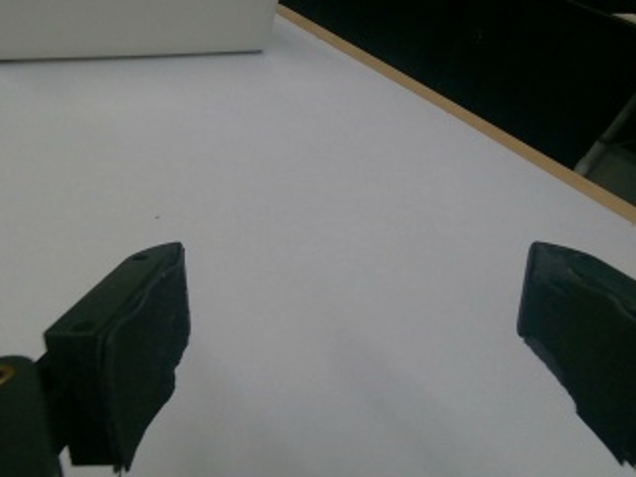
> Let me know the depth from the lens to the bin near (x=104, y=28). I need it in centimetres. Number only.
33.1
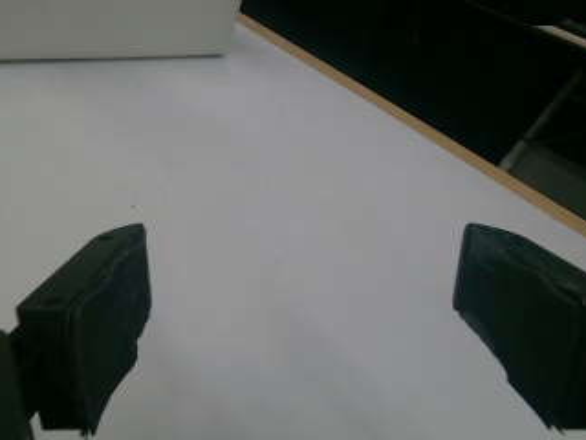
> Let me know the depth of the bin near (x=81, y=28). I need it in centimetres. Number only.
32.4
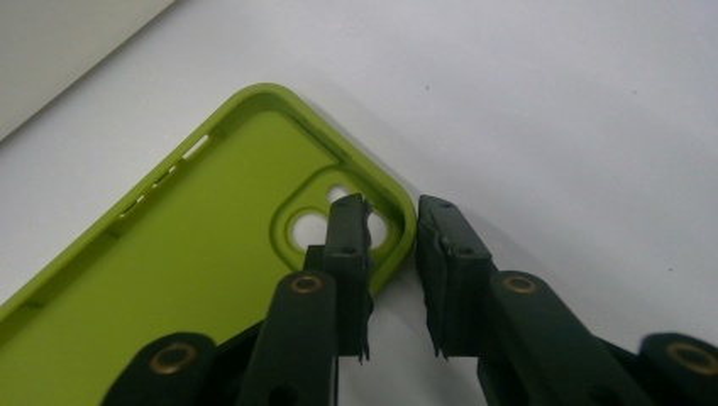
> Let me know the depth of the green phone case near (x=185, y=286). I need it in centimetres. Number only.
11.8
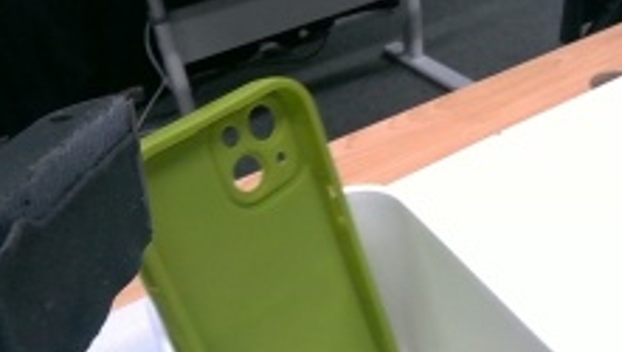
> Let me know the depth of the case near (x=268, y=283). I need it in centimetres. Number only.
21.7
